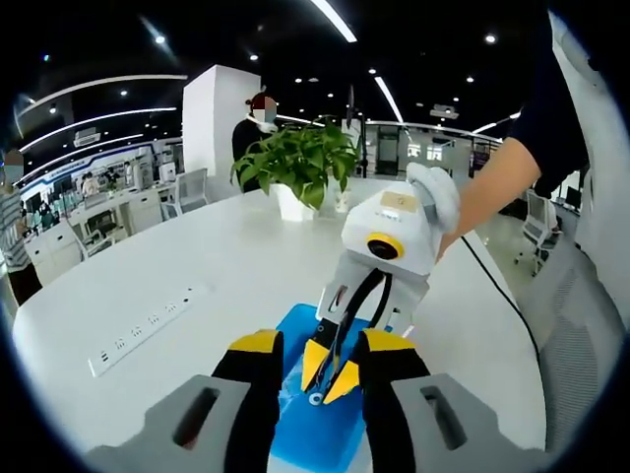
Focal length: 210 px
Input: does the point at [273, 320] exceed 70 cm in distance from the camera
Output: no
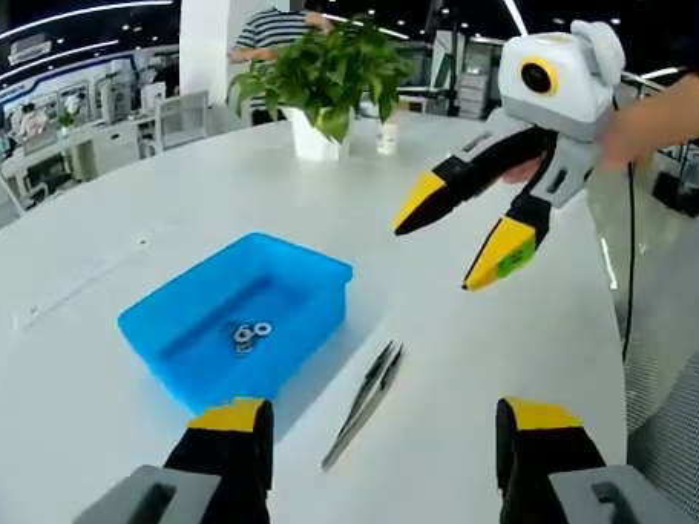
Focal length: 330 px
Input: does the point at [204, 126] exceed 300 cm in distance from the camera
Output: no
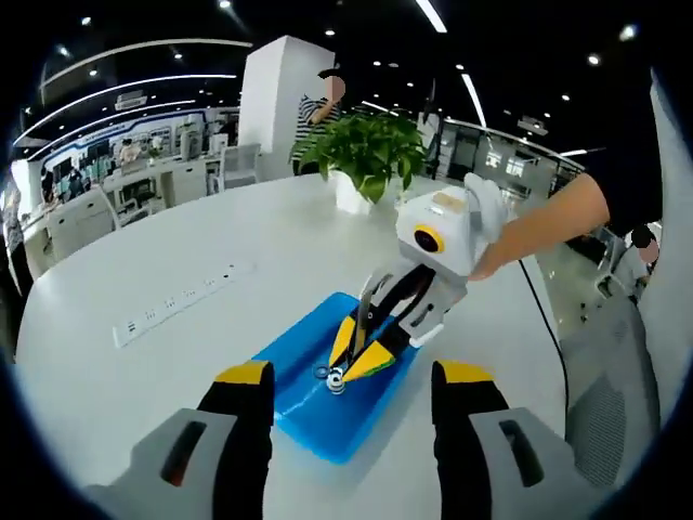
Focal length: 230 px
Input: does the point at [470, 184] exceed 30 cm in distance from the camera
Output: no
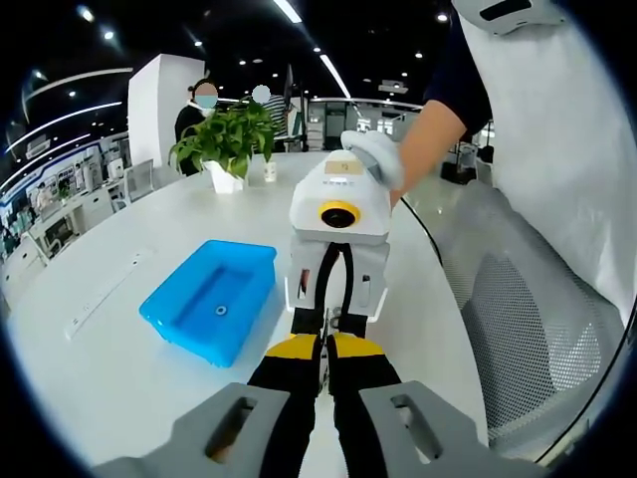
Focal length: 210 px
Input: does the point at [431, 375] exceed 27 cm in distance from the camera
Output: no
